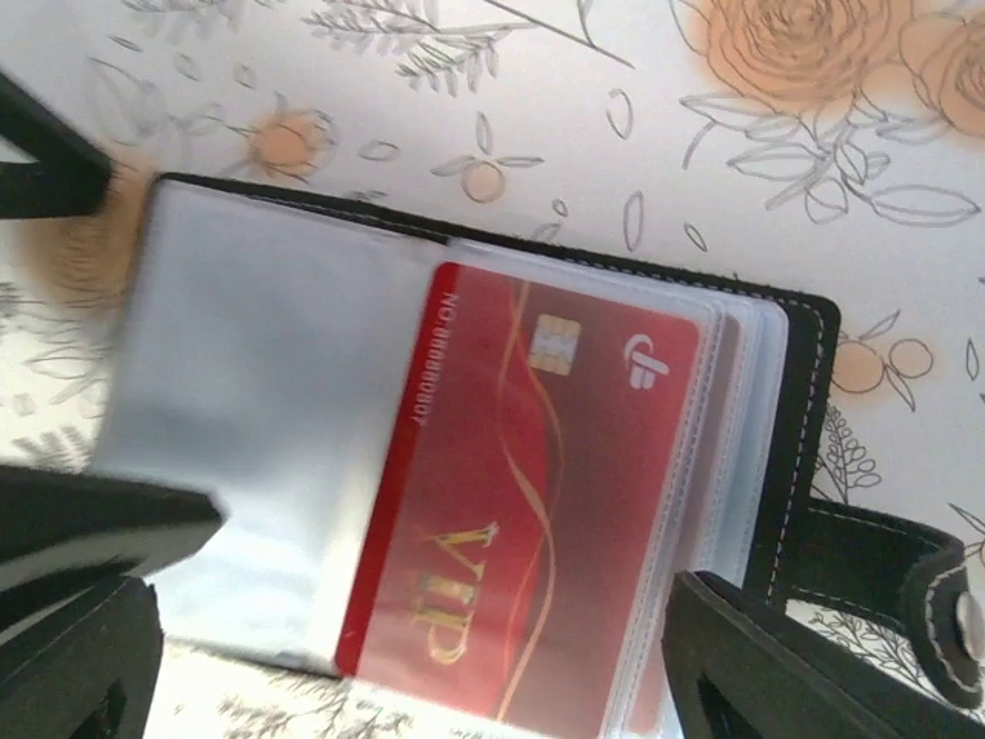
aim check on the red credit card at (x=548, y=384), tolerance 1.7 in
Reply YES or NO.
YES
How far should you strafe to line up with the black card holder at (x=844, y=558) in inches? Count right as positive.
3
Along the gripper's forward direction, how far do the fingertips have left to the red credit card in inches?
2
